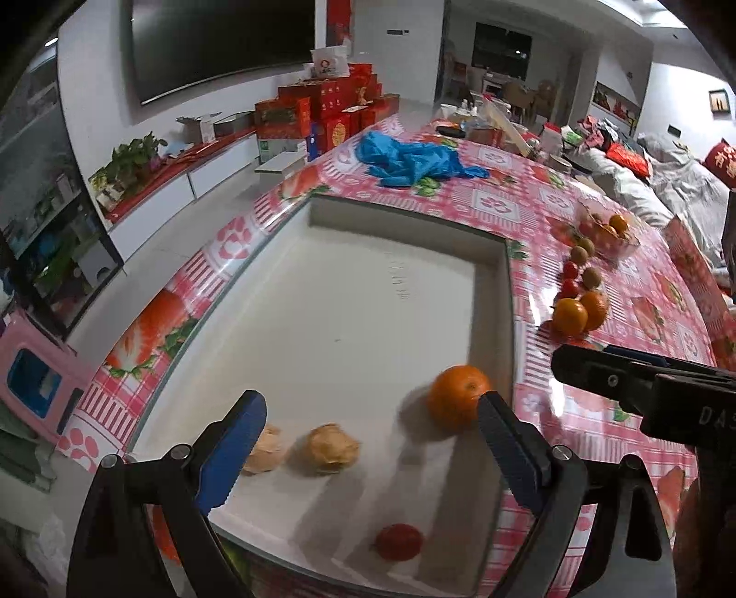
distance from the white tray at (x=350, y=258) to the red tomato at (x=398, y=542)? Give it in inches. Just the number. 9.1
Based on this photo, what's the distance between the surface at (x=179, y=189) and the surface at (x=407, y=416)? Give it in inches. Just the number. 63.0
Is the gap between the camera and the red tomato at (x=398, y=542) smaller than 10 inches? Yes.
